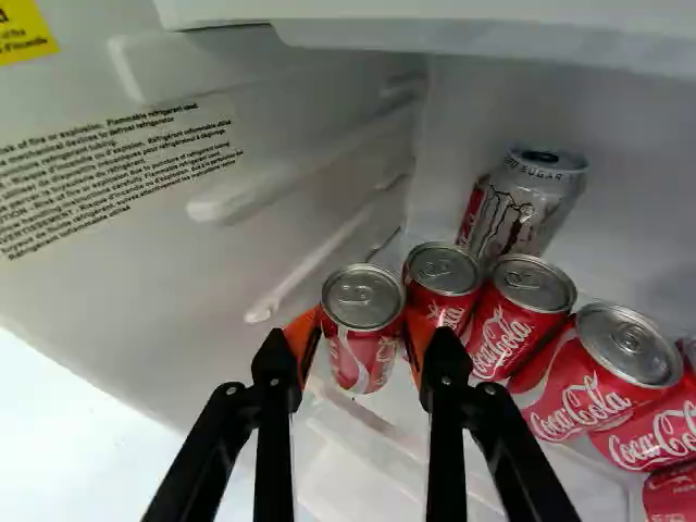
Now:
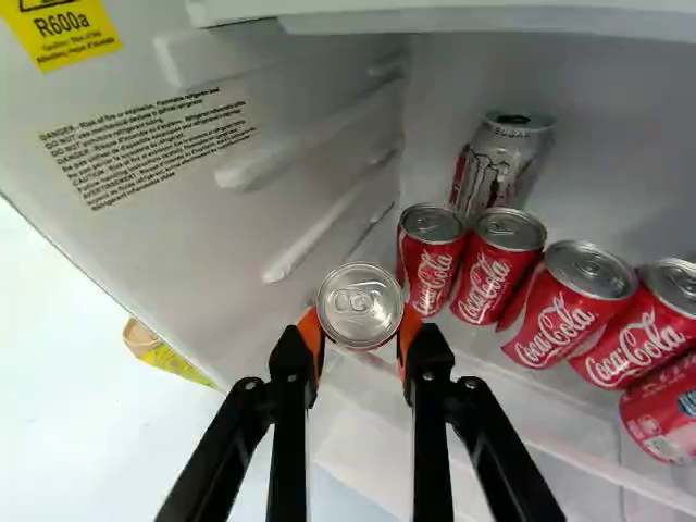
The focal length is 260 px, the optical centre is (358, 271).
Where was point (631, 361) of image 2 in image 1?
[662, 448]
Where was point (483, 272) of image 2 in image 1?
[499, 329]
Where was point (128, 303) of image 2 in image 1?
[63, 363]
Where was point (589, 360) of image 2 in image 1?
[614, 439]
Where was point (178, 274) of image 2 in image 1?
[131, 325]
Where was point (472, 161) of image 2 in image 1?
[491, 198]
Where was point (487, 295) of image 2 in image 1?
[501, 353]
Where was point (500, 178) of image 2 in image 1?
[523, 220]
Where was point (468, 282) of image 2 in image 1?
[479, 336]
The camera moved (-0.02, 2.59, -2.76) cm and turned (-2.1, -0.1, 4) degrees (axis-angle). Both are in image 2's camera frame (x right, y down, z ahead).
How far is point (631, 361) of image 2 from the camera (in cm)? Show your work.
Match in image 1: (662, 448)
Lens distortion: too large to triangulate
Depth by eye ≈ 17.8 cm
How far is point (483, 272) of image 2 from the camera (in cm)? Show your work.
Match in image 1: (499, 329)
Lens distortion: small
With the camera's turn undone = (499, 329) rotated by (2.1, 0.1, -4) degrees = (502, 309)
Disparity in y = 309 - 272 = 37 px
Pixels from centre = 309 - 271 = 38 px
Depth = (focal length * move down - pixels from centre * move ahead) / disparity = (260 * 2.59 - 38 * (-2.76)) / 37 = (673.4 - (-104.88)) / 37 = 778.28 / 37 = 21.0 cm
